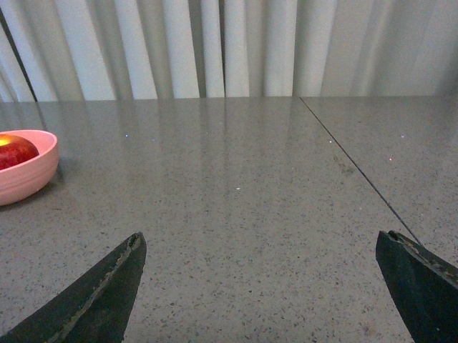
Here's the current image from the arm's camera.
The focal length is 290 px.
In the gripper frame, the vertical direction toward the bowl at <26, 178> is down.
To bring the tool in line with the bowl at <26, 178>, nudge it left.
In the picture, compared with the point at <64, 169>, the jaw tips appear lower.
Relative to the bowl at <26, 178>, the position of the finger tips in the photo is lower.
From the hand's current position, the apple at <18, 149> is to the left.
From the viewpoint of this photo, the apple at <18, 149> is 0.335 m away.
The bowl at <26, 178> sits 0.313 m from the camera.
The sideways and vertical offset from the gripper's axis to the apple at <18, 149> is 0.260 m left and 0.072 m down.
